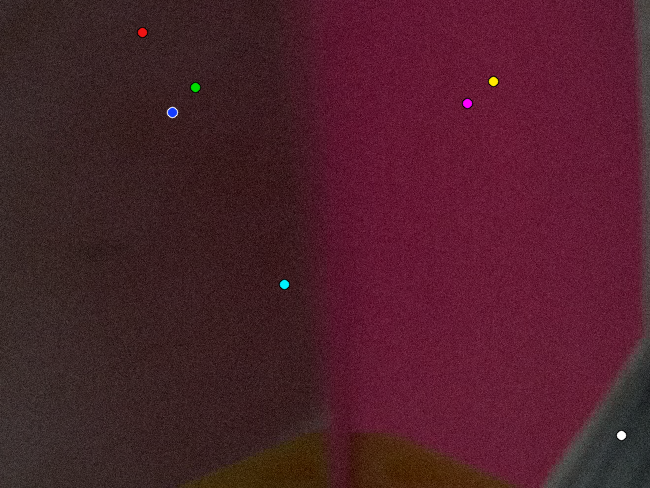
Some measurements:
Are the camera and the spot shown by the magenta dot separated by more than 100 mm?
Yes
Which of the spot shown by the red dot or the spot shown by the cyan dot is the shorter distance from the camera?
spot shown by the red dot
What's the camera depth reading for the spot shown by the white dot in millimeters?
341
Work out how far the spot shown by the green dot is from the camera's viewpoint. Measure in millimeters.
173
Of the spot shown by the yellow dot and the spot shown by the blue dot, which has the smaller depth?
spot shown by the blue dot
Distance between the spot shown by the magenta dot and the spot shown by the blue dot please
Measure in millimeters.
103
